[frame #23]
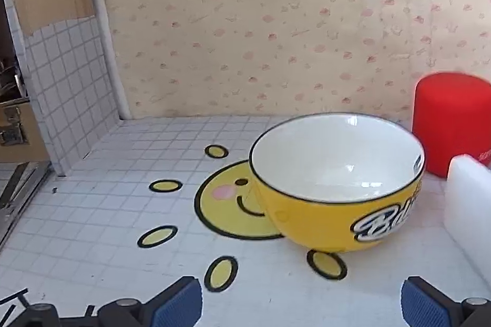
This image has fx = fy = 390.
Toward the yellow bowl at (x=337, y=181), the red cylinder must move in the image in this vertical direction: down.
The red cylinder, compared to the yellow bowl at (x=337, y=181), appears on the right side in the image.
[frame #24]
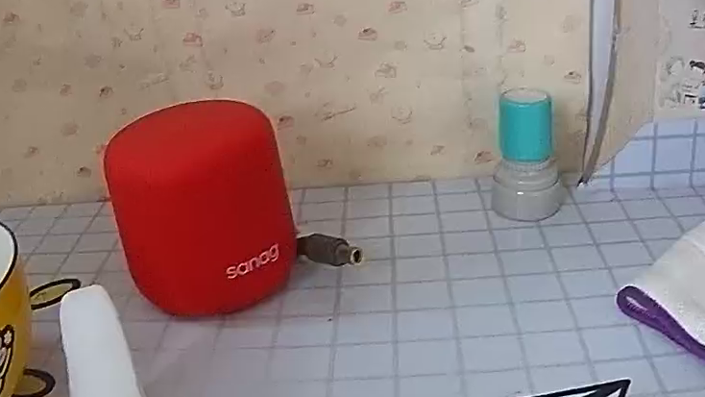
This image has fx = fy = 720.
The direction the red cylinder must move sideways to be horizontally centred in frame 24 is right.
